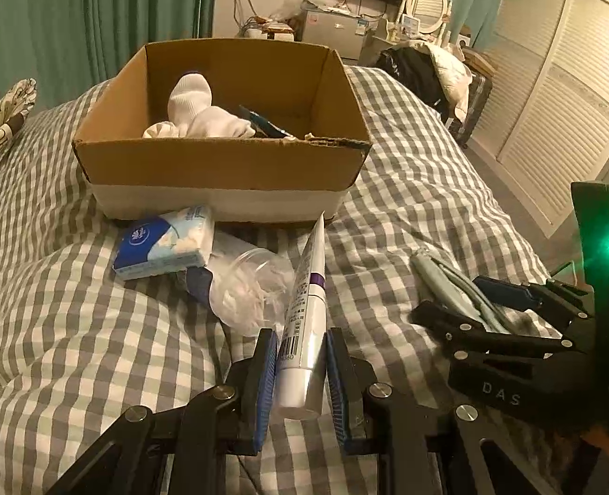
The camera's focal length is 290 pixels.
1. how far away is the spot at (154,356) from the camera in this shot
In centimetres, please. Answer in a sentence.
The spot at (154,356) is at a depth of 15.0 centimetres.
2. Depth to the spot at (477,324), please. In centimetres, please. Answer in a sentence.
Looking through the camera, the spot at (477,324) is about 13.7 centimetres away.
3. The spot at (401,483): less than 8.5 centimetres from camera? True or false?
true
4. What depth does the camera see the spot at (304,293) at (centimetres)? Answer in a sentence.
In camera coordinates, the spot at (304,293) has a depth of 12.6 centimetres.
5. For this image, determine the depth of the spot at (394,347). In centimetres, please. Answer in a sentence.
Judging by eye, the spot at (394,347) is 15.1 centimetres from the camera.
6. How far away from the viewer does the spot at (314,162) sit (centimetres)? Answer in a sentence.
The spot at (314,162) lies at roughly 19.1 centimetres from the camera.
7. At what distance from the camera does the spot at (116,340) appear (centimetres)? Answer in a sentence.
The distance from the camera to the spot at (116,340) comes out to 13.9 centimetres.
